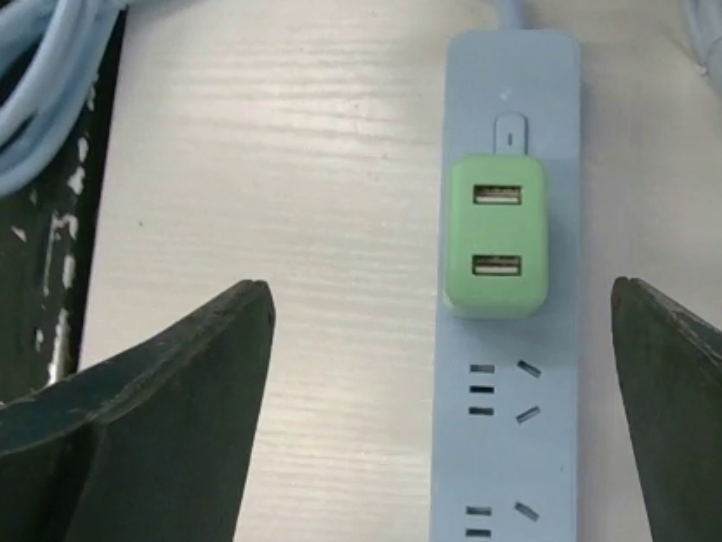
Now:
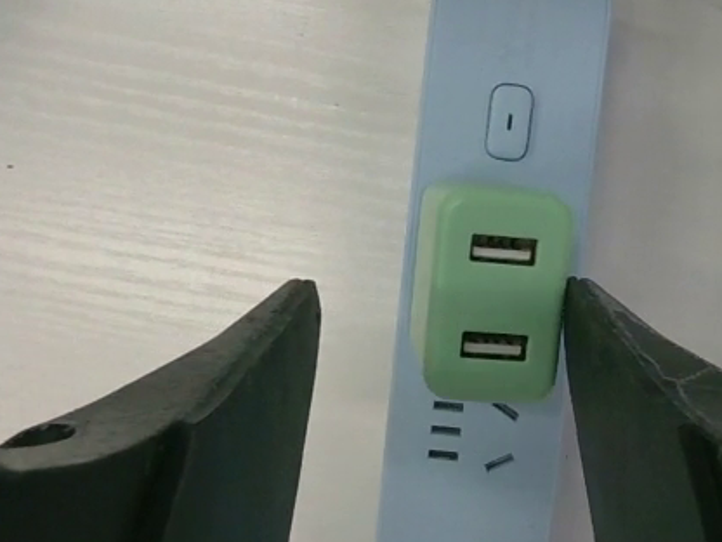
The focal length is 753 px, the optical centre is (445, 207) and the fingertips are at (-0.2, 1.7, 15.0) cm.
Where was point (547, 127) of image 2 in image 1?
[539, 139]
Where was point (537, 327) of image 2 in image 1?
[528, 249]
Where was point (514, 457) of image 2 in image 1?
[540, 409]
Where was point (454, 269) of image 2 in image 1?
[462, 214]
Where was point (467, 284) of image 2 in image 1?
[472, 221]
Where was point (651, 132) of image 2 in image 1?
[632, 153]
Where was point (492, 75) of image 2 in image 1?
[494, 107]
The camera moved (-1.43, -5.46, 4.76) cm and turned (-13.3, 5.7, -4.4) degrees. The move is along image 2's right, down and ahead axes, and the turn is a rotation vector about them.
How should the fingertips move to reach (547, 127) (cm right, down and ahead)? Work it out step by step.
Match in image 1: (539, 139)
Lens distortion: small
With the camera's turn undone = (539, 139) rotated by (13.3, -5.7, 4.4) degrees = (478, -38)
Parallax in y = -38 - 127 = -165 px
Pixels from centre = -38 - 207 = -245 px
Depth = (focal length * move down - pixels from centre * move ahead) / parallax = (753 * (-5.46) - (-245) * 4.76) / (-165) = (-4111.38 - (-1166.2)) / (-165) = -2945.18 / (-165) = 17.8 cm
Right of the camera = (x - centre x) * depth / focal length = (547 - 445) * 17.8 / 753 = 2.4 cm
Down from the camera = (y - centre y) * depth / focal length = (127 - 207) * 17.8 / 753 = -1.9 cm
Offset = (right, down, depth) - fingertips = (2.4, -1.9, 17.8) - (-0.2, 1.7, 15.0) = (2.6, -3.6, 2.8) cm
Would closing now pinch that exact spot? no
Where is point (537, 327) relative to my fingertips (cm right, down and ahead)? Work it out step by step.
Match in image 1: (528, 249)
Lens distortion: small
With the camera's turn undone = (528, 249) rotated by (13.3, -5.7, 4.4) degrees = (456, 77)
Parallax in y = 77 - 327 = -250 px
Pixels from centre = 77 - 207 = -130 px
Depth = (focal length * move down - pixels from centre * move ahead) / parallax = (753 * (-5.46) - (-130) * 4.76) / (-250) = (-4111.38 - (-618.8)) / (-250) = -3492.58 / (-250) = 14.0 cm
Right of the camera = (x - centre x) * depth / focal length = (537 - 445) * 14.0 / 753 = 1.7 cm
Down from the camera = (y - centre y) * depth / focal length = (327 - 207) * 14.0 / 753 = 2.2 cm
Offset = (right, down, depth) - fingertips = (1.7, 2.2, 14.0) - (-0.2, 1.7, 15.0) = (1.9, 0.5, -1.0) cm
Would closing now pinch that exact spot? yes
